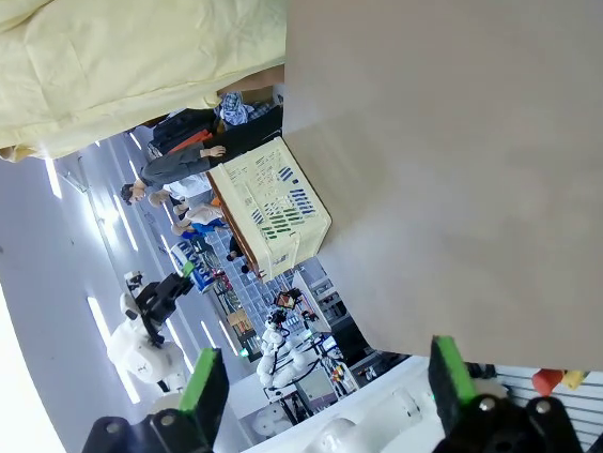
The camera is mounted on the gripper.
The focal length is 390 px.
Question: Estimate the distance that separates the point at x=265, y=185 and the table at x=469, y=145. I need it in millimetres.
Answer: 609mm or so.

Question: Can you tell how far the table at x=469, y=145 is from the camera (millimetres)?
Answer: Around 340mm.

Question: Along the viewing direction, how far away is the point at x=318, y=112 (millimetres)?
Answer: Around 660mm.

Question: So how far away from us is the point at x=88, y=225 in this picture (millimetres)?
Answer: Somewhere near 4294mm.

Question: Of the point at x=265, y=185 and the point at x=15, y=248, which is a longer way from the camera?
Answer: The farther one is the point at x=15, y=248.

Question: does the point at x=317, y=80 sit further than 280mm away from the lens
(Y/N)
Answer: Y

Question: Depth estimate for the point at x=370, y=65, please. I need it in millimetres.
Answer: About 429mm from the camera.

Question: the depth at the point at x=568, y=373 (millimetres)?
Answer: Maybe 407mm.

